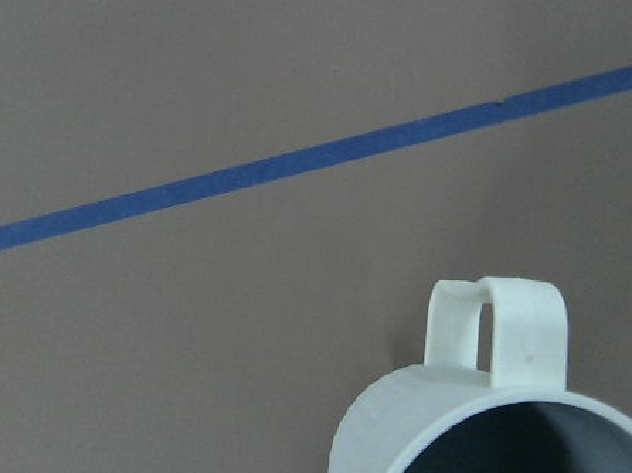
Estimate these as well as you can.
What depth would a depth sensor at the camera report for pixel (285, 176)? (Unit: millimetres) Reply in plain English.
279 mm.
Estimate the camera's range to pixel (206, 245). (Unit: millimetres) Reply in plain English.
I'd estimate 281 mm.
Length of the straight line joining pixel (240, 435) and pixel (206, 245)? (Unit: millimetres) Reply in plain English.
82 mm
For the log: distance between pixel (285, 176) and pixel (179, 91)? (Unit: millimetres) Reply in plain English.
It's about 58 mm.
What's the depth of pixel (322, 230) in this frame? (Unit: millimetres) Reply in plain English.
I'd estimate 280 mm.
